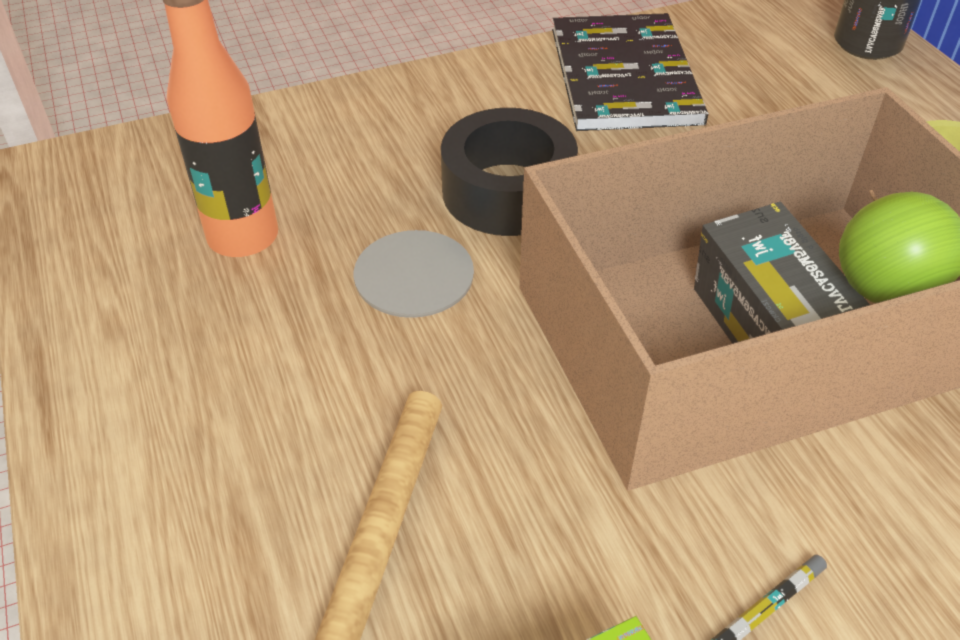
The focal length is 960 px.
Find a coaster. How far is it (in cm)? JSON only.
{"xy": [413, 273], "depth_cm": 77.0}
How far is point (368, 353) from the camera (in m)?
0.72
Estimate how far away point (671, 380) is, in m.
0.56
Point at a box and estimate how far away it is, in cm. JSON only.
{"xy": [768, 275], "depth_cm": 67.1}
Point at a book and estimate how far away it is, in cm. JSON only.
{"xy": [627, 73], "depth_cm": 94.6}
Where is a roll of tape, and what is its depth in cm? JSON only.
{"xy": [492, 148], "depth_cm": 85.5}
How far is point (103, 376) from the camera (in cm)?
70.4
